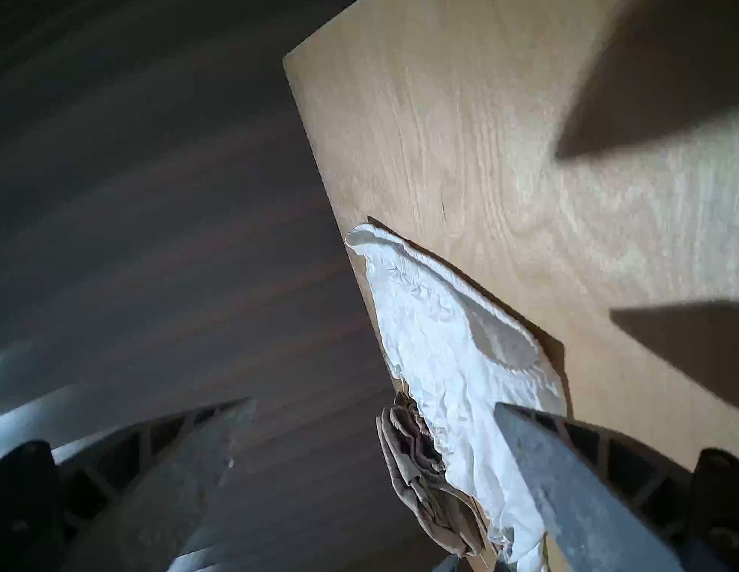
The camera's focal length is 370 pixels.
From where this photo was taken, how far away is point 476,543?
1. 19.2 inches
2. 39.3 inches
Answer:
1
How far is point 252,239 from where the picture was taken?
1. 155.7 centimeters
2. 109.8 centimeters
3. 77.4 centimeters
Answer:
2
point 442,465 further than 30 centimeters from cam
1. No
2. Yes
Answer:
2
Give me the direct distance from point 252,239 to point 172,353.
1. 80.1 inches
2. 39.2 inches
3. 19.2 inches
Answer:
3
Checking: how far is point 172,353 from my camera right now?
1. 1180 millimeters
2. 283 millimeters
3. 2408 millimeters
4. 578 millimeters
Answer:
1
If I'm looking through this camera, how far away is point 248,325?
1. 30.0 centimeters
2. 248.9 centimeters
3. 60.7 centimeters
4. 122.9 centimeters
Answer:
4
